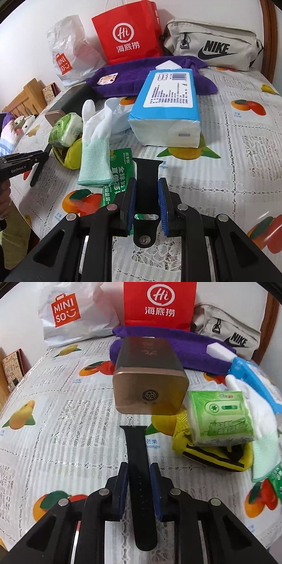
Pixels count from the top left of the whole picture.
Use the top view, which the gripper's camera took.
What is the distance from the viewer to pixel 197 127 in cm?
14.7

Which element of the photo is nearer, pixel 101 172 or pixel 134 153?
pixel 101 172

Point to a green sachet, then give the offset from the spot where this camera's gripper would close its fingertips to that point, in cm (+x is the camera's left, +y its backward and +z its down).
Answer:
(120,171), offset (3.4, -4.1, -0.4)

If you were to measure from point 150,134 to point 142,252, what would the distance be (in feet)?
0.473

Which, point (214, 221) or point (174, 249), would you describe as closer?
point (214, 221)

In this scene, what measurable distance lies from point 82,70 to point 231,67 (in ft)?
1.885

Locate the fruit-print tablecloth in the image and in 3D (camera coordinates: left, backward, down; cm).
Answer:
[252, 151], at (-16.2, -14.4, 1.4)

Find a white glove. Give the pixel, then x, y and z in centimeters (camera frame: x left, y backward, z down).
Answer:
[96, 138], at (5.9, -17.2, -0.3)

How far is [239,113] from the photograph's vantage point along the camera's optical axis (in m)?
0.198

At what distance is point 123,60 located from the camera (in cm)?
46.7

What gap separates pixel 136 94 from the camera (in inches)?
11.80

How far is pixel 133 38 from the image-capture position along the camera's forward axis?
0.382 m

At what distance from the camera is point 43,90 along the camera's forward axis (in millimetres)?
786

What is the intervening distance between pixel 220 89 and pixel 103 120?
26.9cm

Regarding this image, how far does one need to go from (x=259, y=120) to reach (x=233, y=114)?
61 millimetres

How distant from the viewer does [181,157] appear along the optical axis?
0.172 metres

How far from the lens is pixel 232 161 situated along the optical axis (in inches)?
5.73

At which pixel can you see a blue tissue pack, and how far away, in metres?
[165, 104], 0.163 metres

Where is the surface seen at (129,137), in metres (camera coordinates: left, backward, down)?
(0.019, -0.221, -0.006)

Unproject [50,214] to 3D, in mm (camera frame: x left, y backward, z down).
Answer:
(148, -153, 115)

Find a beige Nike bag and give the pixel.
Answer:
[211, 47]

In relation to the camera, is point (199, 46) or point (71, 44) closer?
point (199, 46)

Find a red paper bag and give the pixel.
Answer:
(127, 32)
